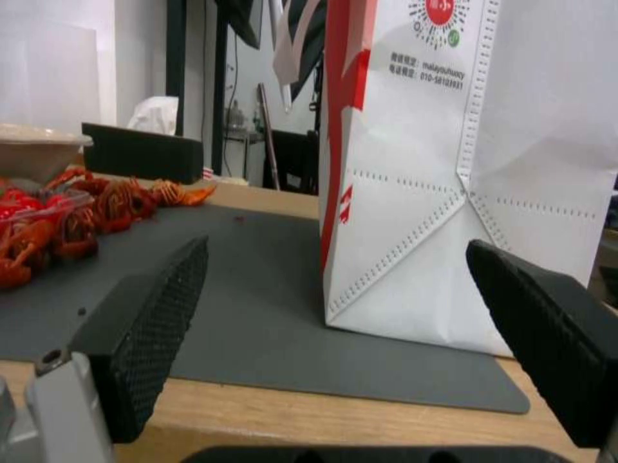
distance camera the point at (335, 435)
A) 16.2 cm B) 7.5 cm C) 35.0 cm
A
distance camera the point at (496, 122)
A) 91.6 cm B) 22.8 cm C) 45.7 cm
B
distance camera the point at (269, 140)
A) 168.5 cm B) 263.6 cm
B
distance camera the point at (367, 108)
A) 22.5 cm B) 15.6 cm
A
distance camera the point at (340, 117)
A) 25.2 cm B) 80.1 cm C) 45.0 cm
A
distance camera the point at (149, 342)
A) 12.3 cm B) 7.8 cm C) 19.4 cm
B
